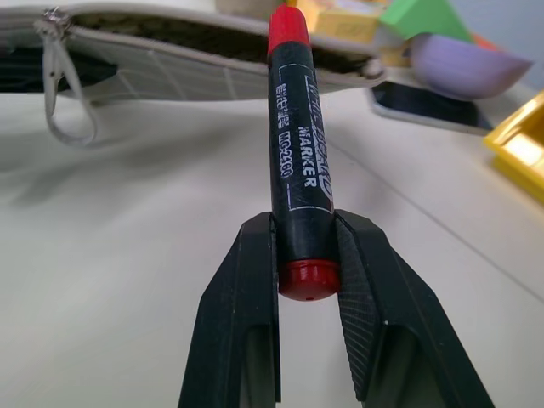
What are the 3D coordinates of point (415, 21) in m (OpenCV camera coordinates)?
(0.157, -0.195, 0.357)

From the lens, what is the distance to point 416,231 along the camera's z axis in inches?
9.57

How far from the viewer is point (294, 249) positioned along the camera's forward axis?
3.38 inches

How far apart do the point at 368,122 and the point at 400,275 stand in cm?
30.9

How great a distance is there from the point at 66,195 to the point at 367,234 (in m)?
0.194

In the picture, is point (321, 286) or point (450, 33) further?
point (450, 33)

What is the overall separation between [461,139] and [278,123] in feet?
1.050

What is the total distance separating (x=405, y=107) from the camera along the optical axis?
0.367 m

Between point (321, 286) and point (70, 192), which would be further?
point (70, 192)

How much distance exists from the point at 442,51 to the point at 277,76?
0.313 m

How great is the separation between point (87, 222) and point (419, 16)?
375 mm

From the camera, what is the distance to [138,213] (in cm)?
20.5

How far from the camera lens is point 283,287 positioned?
0.084m

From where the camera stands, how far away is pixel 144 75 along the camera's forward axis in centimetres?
19.1

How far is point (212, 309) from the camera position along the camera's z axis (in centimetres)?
6.2

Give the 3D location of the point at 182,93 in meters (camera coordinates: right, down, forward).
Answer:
(-0.056, -0.071, 0.217)

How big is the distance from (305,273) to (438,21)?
39.0 centimetres

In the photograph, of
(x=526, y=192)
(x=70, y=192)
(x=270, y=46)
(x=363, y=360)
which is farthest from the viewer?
(x=526, y=192)

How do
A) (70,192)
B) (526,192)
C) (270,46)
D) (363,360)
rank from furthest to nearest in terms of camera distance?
(526,192)
(70,192)
(270,46)
(363,360)

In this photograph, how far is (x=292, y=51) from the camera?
0.130m

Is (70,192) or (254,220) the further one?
(70,192)

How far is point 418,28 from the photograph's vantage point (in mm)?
361

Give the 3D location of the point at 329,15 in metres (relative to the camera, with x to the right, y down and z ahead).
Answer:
(0.070, -0.218, 0.387)
